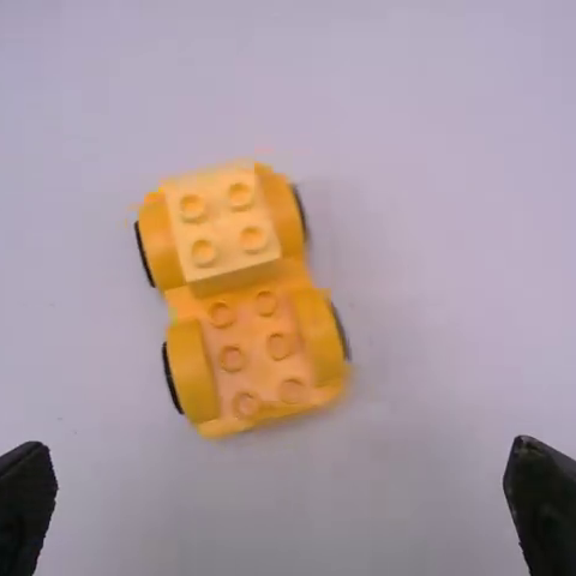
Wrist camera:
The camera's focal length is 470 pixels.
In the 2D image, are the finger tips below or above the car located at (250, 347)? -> The finger tips appear below the car located at (250, 347) in the 2D image.
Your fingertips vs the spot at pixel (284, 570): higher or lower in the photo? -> The fingertips are higher in the photo.
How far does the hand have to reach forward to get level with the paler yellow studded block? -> 7.8 cm or so.
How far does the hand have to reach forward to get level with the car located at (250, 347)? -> 6.5 cm or so.
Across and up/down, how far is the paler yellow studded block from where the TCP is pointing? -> Translate 1.8 cm to the left and 2.7 cm up.
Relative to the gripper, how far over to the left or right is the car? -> From here, 0.9 cm to the left.
